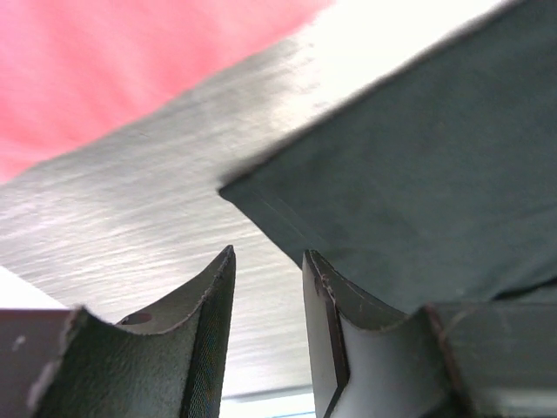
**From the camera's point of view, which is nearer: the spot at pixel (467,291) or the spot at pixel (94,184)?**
The spot at pixel (94,184)

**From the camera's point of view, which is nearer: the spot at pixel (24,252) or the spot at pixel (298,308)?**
The spot at pixel (24,252)

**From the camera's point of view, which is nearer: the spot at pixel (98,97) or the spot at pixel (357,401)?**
The spot at pixel (357,401)

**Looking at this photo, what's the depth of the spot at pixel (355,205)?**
7.5 inches

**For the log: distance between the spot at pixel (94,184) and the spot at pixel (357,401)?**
6.4 inches

